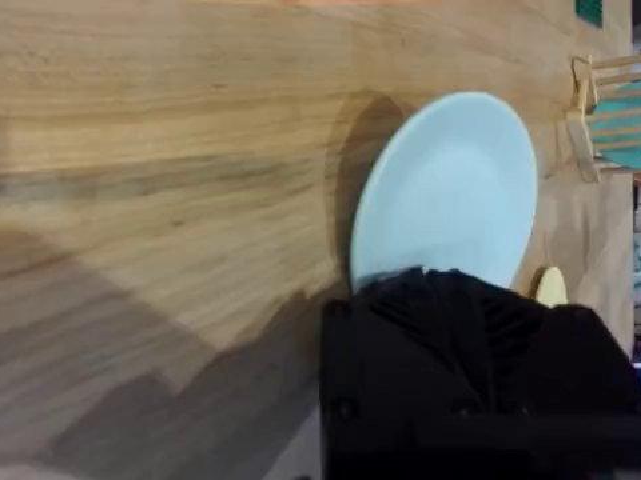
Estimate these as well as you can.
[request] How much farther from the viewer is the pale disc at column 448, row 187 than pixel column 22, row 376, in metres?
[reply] 0.106 meters
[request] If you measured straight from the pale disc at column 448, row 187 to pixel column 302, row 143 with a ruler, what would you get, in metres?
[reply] 0.069 meters
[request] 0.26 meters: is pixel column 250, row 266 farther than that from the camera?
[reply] no
